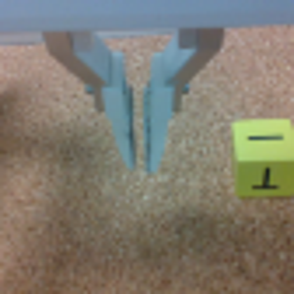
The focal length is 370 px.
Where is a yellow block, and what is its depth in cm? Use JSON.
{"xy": [264, 159], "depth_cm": 20.0}
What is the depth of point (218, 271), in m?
0.20
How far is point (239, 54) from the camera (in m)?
0.33
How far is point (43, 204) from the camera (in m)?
0.24
